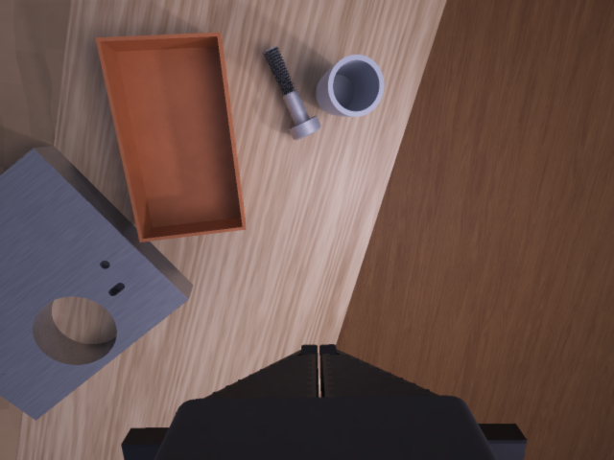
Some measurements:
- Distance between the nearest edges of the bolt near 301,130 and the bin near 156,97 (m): 0.022
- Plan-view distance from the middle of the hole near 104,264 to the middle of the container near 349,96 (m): 0.172
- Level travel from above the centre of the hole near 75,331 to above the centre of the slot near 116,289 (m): 0.037
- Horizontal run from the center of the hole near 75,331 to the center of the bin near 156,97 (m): 0.130
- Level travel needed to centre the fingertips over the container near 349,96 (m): 0.109
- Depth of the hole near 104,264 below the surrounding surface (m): 0.005
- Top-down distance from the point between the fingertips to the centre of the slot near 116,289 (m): 0.102
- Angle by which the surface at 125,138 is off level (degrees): 89
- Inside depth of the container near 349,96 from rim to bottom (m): 0.040
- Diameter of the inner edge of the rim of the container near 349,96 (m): 0.025
